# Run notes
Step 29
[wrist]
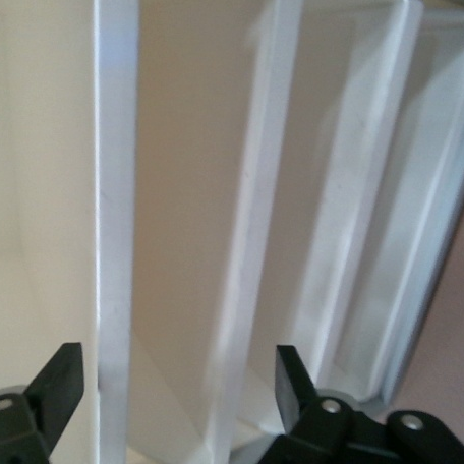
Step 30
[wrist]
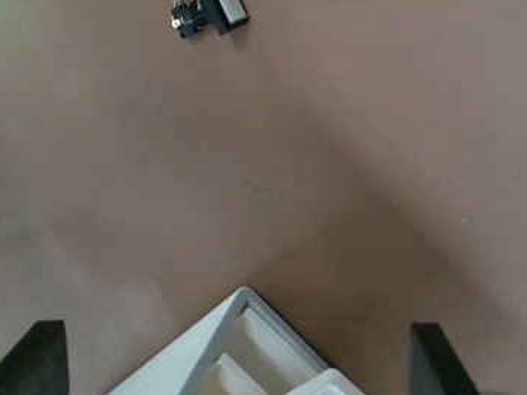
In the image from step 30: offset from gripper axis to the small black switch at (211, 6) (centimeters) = left by 4.1, then up by 13.9
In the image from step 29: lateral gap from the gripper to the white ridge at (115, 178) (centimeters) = left by 1.7
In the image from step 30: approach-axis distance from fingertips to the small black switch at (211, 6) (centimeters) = 32.1
